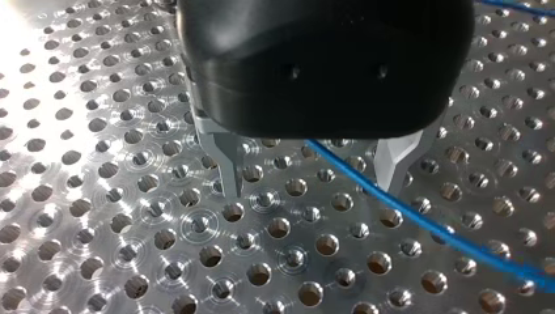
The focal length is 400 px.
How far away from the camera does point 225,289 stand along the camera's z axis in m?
0.150

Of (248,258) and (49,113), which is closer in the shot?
(248,258)

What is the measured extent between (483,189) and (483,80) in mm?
65

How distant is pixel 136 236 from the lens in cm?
16.0

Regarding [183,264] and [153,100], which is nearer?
[183,264]

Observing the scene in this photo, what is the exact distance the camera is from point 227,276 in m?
0.150

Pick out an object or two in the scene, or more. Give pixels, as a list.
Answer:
- blue cable (418, 221)

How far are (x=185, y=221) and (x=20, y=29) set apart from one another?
17.0 cm

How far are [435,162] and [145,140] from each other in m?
0.132

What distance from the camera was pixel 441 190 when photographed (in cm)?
16.8

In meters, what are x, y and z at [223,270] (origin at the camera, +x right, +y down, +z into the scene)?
(-0.022, 0.038, 0.151)

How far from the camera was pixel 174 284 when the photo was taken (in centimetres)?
14.8

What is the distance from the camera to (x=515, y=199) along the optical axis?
0.164 m

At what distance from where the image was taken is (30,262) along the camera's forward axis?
15.5cm

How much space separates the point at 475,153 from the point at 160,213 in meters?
0.139

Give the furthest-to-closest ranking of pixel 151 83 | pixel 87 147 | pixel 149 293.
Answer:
pixel 151 83 > pixel 87 147 > pixel 149 293

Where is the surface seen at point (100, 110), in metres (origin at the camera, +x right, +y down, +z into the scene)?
(-0.090, -0.029, 0.197)

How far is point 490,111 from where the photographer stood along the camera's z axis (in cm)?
19.0
